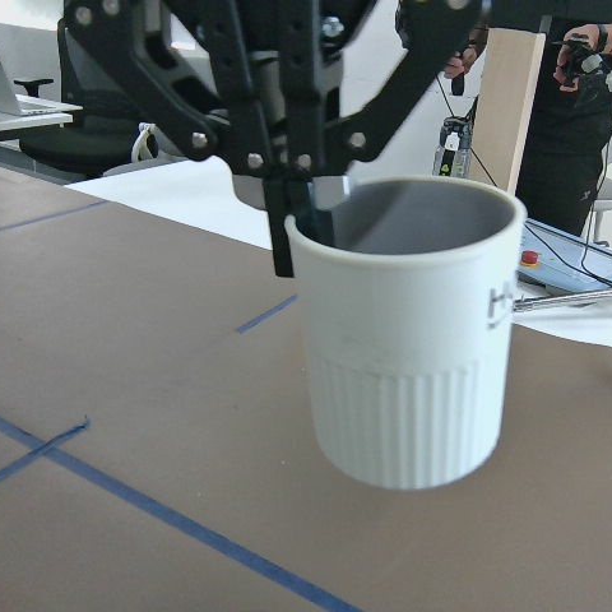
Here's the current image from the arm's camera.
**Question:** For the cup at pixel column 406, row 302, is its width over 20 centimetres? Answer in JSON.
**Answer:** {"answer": false}

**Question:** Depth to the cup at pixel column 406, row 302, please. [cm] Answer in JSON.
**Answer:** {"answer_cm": 16.9}

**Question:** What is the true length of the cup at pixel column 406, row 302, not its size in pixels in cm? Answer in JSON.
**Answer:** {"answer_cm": 11.2}

